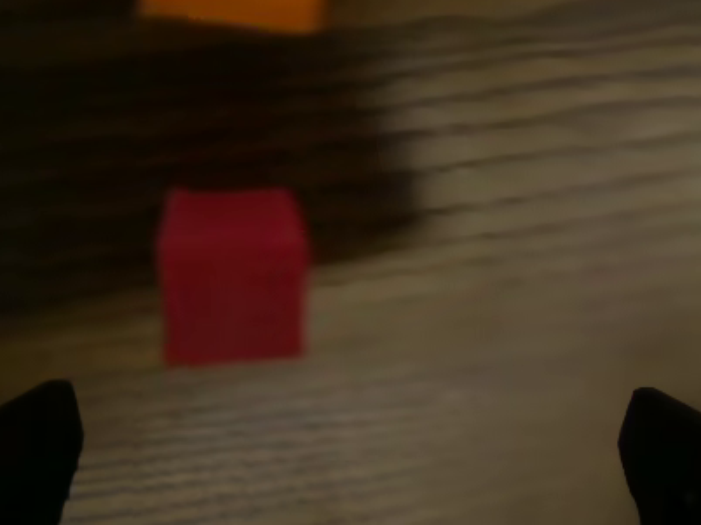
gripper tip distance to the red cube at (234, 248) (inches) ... 1.4
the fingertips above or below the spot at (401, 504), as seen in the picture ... above
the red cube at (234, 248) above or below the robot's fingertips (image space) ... above
